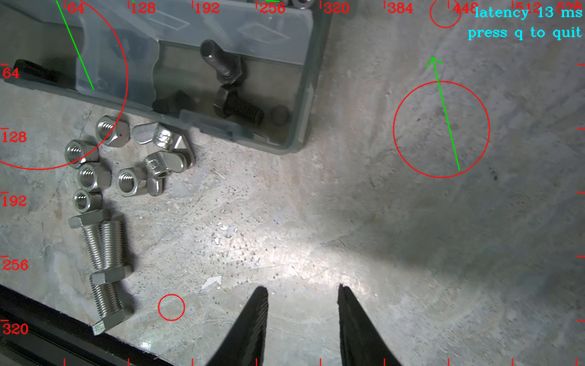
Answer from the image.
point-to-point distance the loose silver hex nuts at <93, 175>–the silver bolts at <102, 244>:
2.5 inches.
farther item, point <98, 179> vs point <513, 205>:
Point <98, 179>.
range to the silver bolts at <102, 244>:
7.3 inches.
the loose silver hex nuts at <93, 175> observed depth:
7.8 inches.
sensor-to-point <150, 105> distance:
7.0 inches.
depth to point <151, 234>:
7.6 inches.
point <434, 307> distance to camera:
5.8 inches.
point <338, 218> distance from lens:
6.3 inches.
